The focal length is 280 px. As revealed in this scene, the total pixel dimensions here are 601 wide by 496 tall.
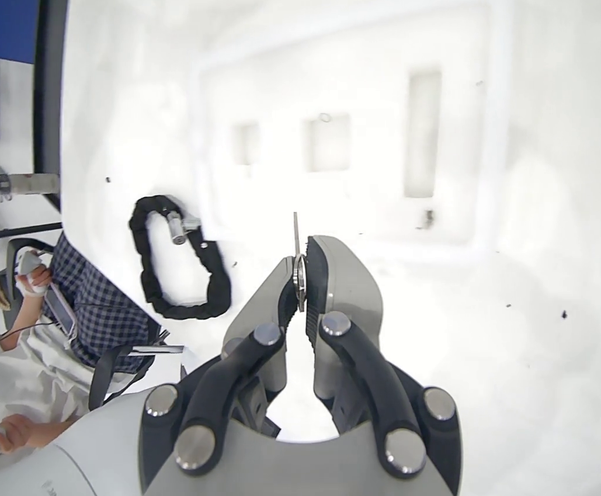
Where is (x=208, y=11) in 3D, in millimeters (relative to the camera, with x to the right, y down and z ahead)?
(-107, -272, 318)

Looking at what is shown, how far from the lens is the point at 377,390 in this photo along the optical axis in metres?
0.067

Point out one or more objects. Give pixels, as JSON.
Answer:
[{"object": "key", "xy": [295, 231]}]

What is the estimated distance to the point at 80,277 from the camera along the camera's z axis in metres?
0.749

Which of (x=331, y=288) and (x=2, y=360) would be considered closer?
(x=331, y=288)

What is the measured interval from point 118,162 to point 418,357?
53.4cm

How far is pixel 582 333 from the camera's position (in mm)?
210

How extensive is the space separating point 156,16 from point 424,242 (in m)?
0.438

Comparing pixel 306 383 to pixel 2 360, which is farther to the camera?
pixel 2 360

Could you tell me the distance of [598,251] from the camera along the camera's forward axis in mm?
194

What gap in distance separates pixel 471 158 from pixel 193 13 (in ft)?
1.166

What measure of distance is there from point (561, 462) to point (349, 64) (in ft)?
1.389

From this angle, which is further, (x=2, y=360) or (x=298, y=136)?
(x=2, y=360)

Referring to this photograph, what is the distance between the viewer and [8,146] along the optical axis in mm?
2255

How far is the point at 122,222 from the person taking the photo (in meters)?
0.499

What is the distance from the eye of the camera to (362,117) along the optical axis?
0.240 meters

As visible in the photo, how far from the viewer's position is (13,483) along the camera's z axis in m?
0.318

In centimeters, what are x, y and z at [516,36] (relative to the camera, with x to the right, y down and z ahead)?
(15.7, -15.5, 18.9)
